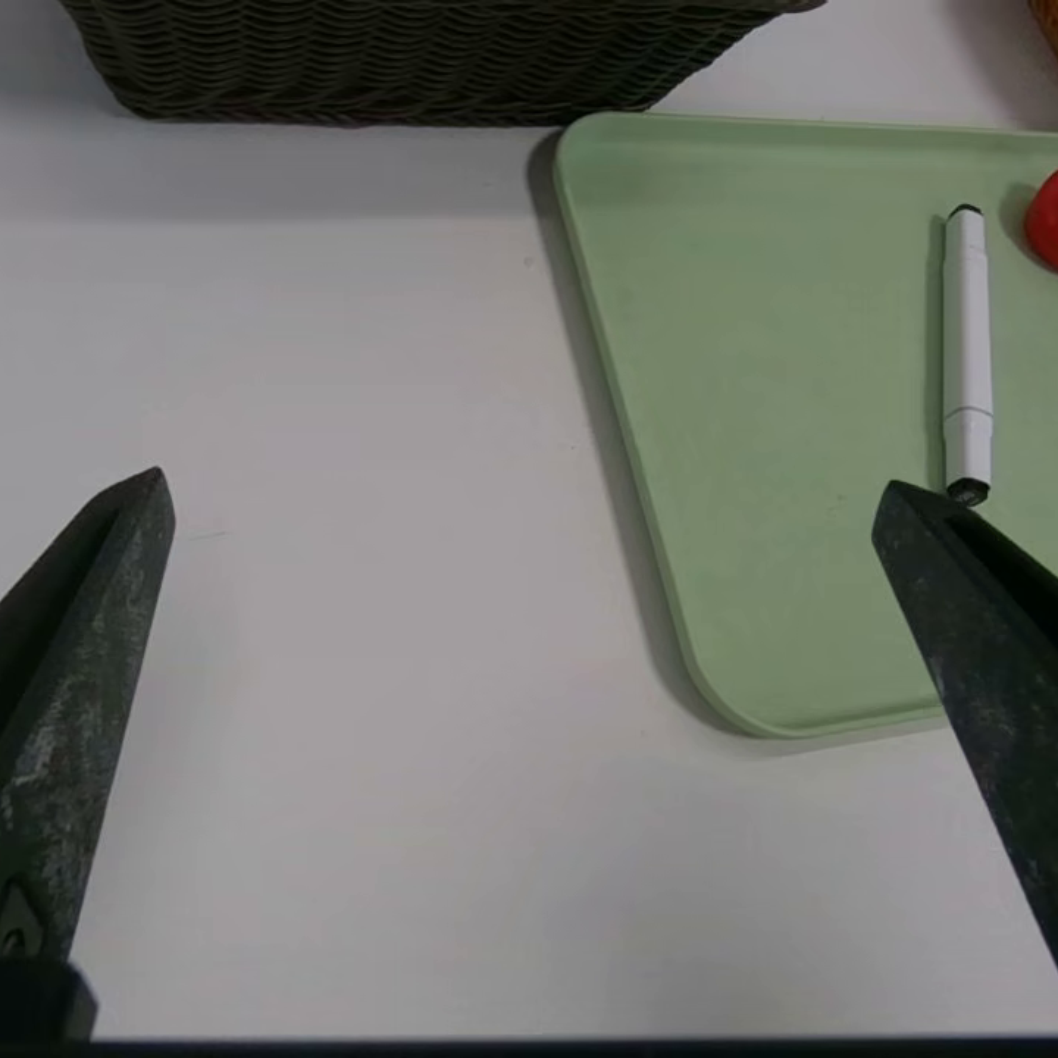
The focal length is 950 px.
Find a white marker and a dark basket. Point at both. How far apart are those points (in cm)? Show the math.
White marker: at (967, 406), depth: about 37.3 cm
Dark basket: at (203, 60), depth: about 33.1 cm
Offset in the image plane: about 31.4 cm
Depth offset = 37.3 - 33.1 = 4.2 cm
Distance = sqrt(offset in the image plane^2 + depth offset^2) = sqrt(31.4^2 + 4.2^2) = 31.7 cm
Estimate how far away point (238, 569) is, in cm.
29.8
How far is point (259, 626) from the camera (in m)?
0.292
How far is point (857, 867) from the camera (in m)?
0.302
